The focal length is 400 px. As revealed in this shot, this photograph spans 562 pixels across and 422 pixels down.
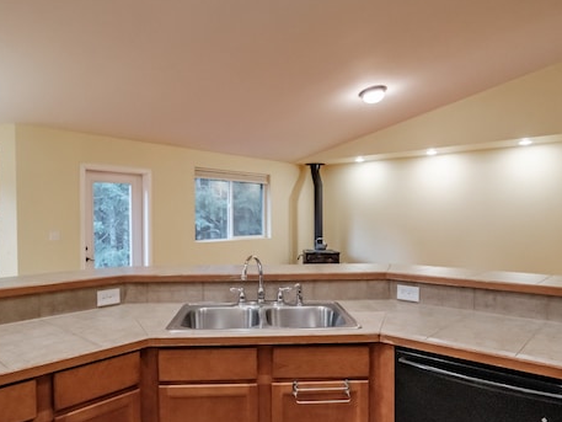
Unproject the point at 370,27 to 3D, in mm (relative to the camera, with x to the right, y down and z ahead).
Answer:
(619, -1265, 2819)

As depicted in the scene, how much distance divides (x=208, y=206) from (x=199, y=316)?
3.43 meters

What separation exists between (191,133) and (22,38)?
6.89 feet

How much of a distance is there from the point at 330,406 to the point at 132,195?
357 cm

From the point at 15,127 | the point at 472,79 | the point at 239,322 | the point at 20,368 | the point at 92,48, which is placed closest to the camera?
the point at 20,368

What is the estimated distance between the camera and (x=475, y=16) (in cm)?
287

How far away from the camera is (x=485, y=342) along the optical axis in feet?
4.82

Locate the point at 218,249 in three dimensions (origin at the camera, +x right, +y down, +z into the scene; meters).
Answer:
(-0.85, 0.52, 5.30)

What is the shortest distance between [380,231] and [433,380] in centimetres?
467

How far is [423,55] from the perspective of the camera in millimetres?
3387

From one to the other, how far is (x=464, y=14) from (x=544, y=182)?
2.78m

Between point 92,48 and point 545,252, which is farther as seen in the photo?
point 545,252

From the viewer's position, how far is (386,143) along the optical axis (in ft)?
17.6

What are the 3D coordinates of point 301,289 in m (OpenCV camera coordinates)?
(0.11, 0.43, 2.14)

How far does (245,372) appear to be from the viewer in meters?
1.53

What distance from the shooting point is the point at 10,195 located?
138 inches

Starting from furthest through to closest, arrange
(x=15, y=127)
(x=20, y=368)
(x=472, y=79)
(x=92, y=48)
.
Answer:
(x=472, y=79), (x=15, y=127), (x=92, y=48), (x=20, y=368)

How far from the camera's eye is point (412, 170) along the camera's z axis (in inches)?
225

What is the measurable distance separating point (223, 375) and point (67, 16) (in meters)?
2.09

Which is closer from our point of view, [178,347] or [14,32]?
[178,347]

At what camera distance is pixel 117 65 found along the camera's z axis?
2816 millimetres

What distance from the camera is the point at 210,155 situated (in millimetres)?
5188

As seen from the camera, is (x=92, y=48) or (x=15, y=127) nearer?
(x=92, y=48)
